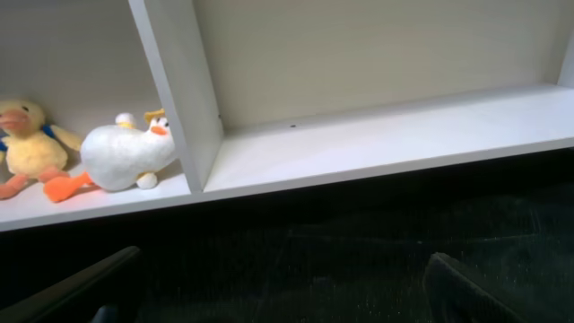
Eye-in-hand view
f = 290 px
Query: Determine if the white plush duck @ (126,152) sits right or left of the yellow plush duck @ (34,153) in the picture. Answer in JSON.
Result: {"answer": "right"}
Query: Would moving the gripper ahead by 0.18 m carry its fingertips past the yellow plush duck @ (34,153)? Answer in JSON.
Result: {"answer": false}
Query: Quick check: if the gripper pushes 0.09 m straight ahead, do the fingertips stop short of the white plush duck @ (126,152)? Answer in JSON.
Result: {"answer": true}
